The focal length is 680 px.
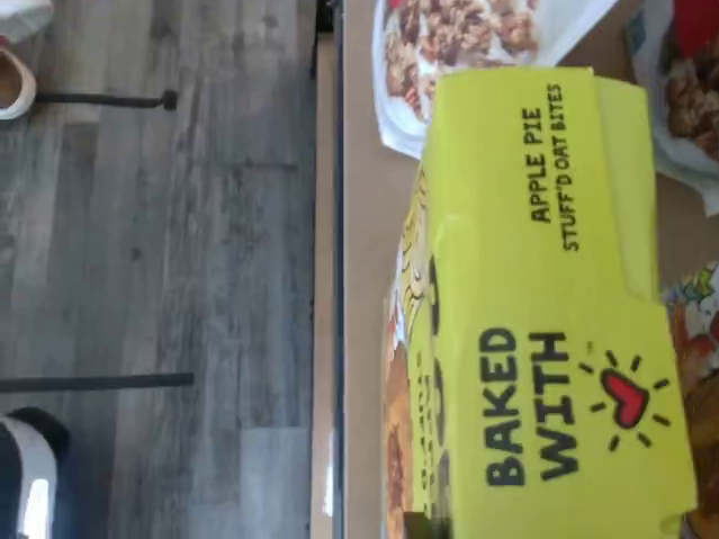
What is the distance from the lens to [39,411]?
2.907ft

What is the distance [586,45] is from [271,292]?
0.760 m

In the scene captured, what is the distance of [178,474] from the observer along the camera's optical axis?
37.63 inches

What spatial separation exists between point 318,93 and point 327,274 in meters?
0.312

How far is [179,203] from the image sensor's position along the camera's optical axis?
43.04 inches

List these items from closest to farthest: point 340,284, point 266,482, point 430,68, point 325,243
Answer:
point 430,68 → point 340,284 → point 266,482 → point 325,243

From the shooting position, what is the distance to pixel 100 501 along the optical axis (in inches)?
36.89

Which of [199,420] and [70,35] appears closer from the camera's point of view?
[199,420]

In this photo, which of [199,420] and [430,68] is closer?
[430,68]

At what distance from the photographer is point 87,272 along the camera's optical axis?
1042mm

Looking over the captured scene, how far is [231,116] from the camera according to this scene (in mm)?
1154

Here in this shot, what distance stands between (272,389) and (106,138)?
49.6 cm

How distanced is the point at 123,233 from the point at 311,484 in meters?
0.480

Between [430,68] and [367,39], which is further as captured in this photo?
[367,39]

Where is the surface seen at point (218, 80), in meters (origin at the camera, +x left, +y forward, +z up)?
(0.241, 1.177, 0.323)

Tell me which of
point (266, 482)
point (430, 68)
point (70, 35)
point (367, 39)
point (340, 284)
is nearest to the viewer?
point (430, 68)

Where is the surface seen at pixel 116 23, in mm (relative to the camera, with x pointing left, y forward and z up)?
(422, 1201, 427)

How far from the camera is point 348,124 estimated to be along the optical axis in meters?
0.329

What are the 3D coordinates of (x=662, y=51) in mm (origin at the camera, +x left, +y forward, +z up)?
(-143, 321, 103)

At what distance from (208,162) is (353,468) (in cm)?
91.8

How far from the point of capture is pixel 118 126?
113.2cm

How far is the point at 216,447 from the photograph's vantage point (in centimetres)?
97.2

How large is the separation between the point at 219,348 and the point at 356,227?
0.752m
